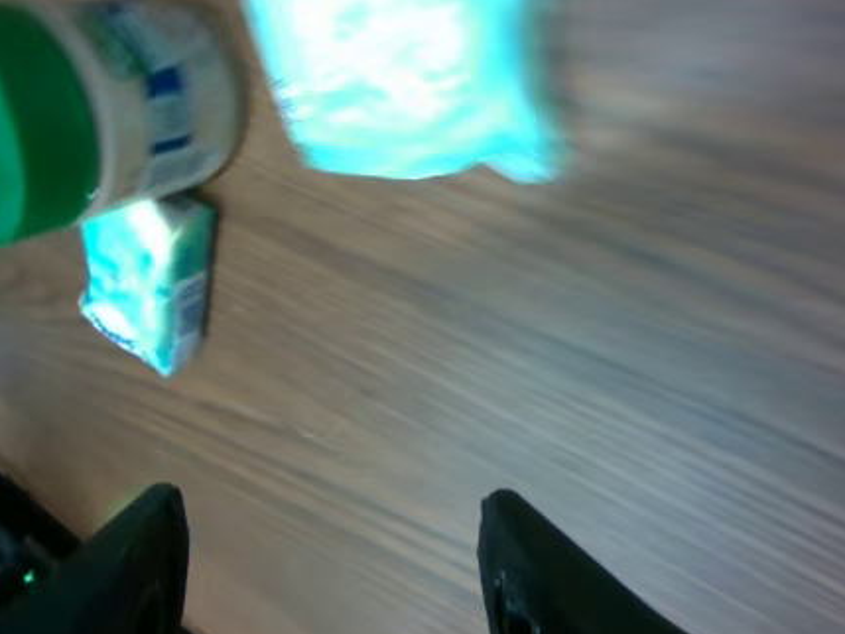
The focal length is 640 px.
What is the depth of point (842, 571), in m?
0.16
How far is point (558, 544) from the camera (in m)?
0.07
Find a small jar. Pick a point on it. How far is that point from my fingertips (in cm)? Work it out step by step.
Where the fingertips would meet: pixel (337, 519), depth ≈ 9.5 cm
Small jar: pixel (62, 101), depth ≈ 16.4 cm
Forward = object depth - fingertip depth = 16.4 - 9.5 = 6.9 cm
Right of the fingertips ≈ -7.1 cm
Down from the fingertips ≈ -8.2 cm
Total distance = √(forward² + right² + down²) = √(6.9² + (-7.1)² + (-8.2)²) = 12.9 cm
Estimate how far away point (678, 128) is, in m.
0.15
